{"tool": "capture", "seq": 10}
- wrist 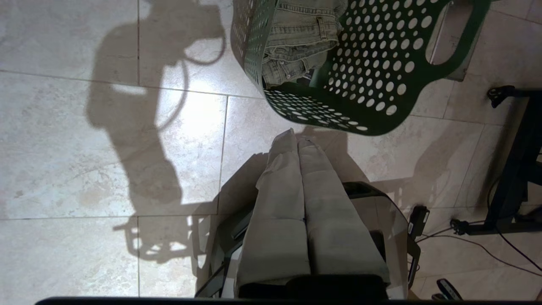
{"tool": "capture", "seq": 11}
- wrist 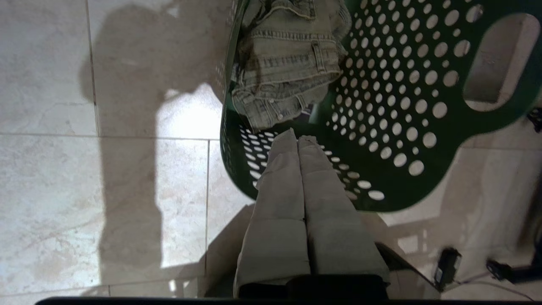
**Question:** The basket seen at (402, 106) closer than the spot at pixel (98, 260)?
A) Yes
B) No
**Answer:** A) Yes

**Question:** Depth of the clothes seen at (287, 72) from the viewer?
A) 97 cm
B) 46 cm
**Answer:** B) 46 cm

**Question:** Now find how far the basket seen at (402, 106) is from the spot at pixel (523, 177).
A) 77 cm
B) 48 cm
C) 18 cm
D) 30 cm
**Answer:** A) 77 cm

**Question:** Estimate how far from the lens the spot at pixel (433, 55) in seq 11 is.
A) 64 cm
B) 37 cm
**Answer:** B) 37 cm

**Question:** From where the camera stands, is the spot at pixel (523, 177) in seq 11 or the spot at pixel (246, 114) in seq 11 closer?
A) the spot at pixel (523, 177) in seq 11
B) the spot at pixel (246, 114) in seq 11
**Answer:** B) the spot at pixel (246, 114) in seq 11

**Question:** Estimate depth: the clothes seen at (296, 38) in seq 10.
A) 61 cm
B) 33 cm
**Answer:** A) 61 cm

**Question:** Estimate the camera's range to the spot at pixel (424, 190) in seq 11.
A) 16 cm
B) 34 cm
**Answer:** B) 34 cm

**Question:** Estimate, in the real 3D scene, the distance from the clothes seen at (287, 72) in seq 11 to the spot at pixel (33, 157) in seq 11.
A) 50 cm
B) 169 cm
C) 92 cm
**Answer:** A) 50 cm

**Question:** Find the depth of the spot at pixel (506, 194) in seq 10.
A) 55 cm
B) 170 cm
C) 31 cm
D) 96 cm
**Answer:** D) 96 cm

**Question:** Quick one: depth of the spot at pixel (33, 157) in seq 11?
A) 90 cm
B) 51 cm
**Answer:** B) 51 cm

